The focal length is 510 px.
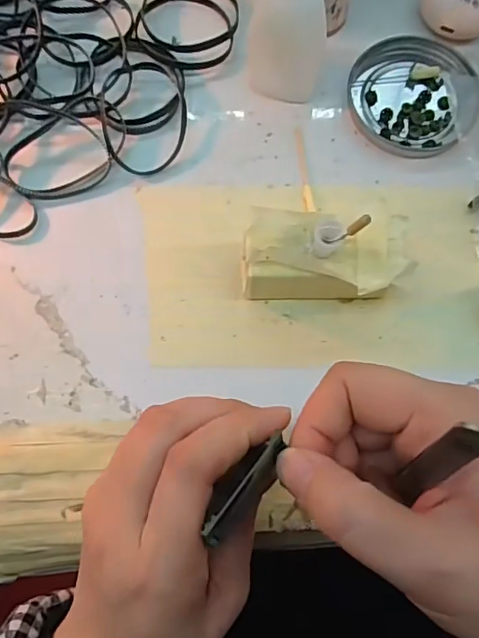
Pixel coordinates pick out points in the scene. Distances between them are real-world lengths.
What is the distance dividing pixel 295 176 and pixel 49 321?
0.539 ft

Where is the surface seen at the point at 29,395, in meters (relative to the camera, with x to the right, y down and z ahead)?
(-0.111, 0.041, 0.271)

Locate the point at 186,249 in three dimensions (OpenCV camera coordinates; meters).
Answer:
(-0.030, -0.039, 0.297)

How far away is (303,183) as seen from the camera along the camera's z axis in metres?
0.311

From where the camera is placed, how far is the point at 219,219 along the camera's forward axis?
304 millimetres

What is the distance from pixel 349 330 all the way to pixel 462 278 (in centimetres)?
7.2

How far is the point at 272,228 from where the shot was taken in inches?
10.19

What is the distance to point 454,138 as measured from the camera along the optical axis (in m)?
0.317

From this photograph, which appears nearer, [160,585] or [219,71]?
[160,585]

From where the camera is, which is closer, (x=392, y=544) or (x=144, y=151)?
(x=392, y=544)

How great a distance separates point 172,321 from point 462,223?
0.176m

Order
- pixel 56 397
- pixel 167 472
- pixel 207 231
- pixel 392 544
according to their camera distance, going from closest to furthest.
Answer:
pixel 392 544
pixel 167 472
pixel 56 397
pixel 207 231

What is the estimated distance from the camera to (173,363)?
0.908ft

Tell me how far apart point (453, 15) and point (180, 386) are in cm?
27.9

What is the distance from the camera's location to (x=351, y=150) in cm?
32.1

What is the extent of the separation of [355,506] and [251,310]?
15.4 centimetres

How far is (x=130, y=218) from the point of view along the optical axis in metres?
0.303

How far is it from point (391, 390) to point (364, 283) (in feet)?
0.323

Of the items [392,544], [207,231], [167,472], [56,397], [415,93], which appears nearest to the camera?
[392,544]

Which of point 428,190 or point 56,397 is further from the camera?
point 428,190

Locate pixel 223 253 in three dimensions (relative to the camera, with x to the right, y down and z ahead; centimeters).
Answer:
(-0.9, -3.7, 29.7)

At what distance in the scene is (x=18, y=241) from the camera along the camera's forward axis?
0.982 ft

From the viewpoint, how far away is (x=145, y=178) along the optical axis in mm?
311
